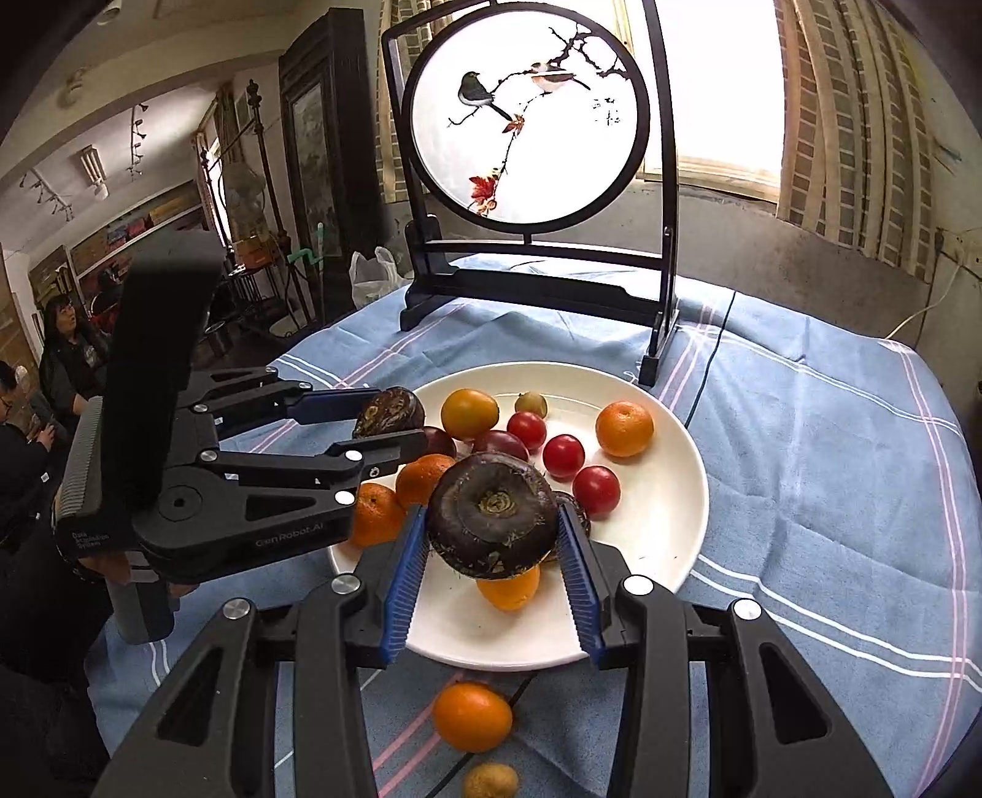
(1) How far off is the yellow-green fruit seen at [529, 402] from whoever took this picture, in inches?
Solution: approximately 11.8 inches
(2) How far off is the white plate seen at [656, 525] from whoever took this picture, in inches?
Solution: approximately 8.6 inches
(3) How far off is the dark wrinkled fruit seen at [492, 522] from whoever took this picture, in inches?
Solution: approximately 4.3 inches
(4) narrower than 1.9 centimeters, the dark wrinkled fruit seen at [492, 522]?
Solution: no
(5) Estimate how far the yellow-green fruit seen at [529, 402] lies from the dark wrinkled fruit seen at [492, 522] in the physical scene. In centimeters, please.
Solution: approximately 19.6 centimeters
